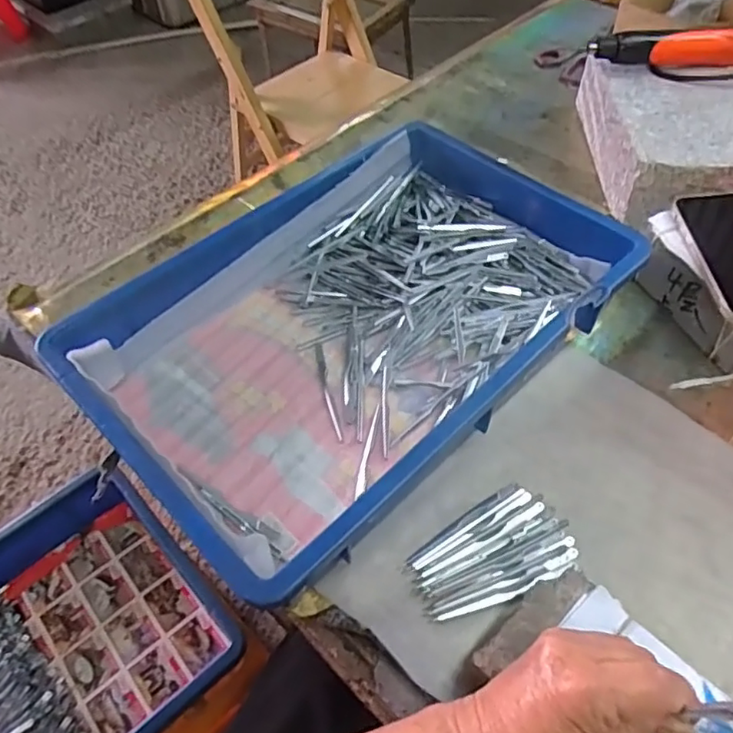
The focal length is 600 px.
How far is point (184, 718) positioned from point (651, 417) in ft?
1.727

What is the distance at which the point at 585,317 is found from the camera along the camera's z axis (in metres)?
0.518

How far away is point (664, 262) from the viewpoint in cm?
52.4

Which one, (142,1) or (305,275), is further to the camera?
(142,1)

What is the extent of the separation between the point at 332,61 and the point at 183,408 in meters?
1.018

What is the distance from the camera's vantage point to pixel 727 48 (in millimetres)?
620

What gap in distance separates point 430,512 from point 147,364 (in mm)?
270

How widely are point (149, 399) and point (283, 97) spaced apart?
952 millimetres

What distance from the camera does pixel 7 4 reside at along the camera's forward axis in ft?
5.279

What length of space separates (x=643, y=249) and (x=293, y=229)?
0.311 metres

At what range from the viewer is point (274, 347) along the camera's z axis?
53.7cm

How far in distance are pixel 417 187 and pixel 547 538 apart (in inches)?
15.01

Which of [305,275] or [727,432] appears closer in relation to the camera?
[727,432]

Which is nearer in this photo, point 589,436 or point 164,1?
point 589,436

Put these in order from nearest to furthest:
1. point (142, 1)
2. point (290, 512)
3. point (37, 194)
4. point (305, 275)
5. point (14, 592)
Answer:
point (290, 512) → point (305, 275) → point (14, 592) → point (37, 194) → point (142, 1)

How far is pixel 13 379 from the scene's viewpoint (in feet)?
3.689

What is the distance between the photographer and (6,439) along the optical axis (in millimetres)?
1106

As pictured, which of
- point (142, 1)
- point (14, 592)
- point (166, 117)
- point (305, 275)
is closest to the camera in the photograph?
point (305, 275)

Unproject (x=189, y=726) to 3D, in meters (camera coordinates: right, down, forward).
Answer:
(-0.176, 0.358, 0.590)

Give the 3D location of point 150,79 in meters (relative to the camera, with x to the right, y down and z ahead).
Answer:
(-0.559, -0.746, 1.598)

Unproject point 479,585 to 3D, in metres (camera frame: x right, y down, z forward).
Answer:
(0.078, 0.150, 0.401)

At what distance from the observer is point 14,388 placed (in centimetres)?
112.4

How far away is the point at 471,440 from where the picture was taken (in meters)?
0.470
